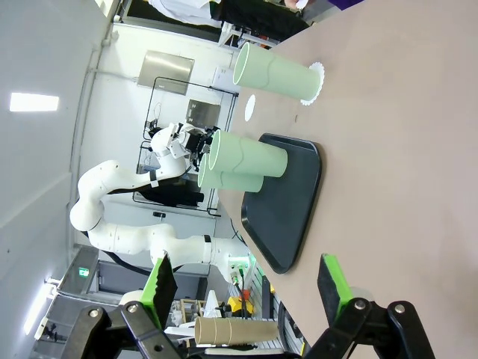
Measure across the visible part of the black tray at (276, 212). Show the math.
True size ≈ 26.5 cm
Edge pixels: (263, 256), (295, 139)
Size in pixels = sqrt((295 - 263)^2 + (256 - 139)^2) = 121 px
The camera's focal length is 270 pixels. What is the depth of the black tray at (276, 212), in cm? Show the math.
Depth = focal length * true size / size in pixels = 270 * 26.5 / 121 = 59.1 cm
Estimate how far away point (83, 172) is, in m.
3.806
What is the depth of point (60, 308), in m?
2.804
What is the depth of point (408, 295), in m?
0.242
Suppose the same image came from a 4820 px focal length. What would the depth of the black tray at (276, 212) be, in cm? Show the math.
Depth = focal length * true size / size in pixels = 4820 * 26.5 / 121 = 1055.6 cm
